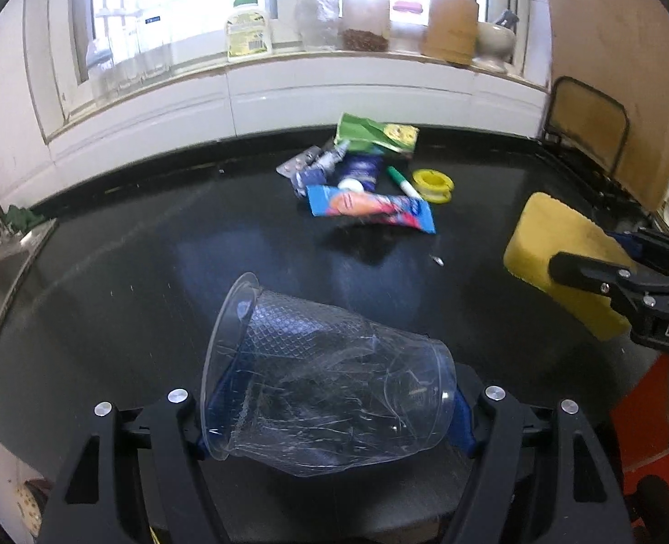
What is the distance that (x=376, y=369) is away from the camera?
0.084m

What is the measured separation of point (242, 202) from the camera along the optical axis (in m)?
0.347

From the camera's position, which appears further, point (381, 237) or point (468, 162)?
point (468, 162)

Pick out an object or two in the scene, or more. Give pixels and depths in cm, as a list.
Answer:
- empty crumpled plastic cup [324, 382]: 8.0 cm

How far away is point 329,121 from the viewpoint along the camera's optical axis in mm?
439

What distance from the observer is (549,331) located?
0.682 ft

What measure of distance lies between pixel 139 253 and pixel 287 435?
31.9 centimetres

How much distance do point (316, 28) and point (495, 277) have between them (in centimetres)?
47.1

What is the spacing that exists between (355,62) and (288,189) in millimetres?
251

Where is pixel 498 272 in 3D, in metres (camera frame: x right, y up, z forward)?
(0.173, -0.002, 0.260)

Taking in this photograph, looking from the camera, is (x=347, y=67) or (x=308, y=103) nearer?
(x=347, y=67)

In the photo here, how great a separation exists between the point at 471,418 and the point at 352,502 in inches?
4.73

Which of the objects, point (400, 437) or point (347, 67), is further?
point (347, 67)

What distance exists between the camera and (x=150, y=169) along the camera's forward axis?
0.417m

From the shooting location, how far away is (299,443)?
0.075m

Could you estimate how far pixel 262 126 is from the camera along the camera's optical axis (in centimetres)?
42.6

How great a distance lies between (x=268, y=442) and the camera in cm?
7.3

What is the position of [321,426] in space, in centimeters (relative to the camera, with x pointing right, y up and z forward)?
(-0.4, -4.7, 7.7)
